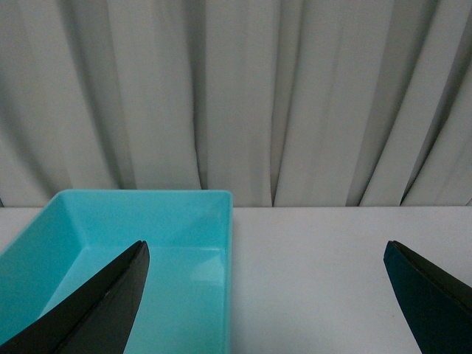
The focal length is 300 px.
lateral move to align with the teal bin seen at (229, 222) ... Left 1.6 cm
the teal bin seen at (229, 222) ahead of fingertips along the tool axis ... 19.9 cm
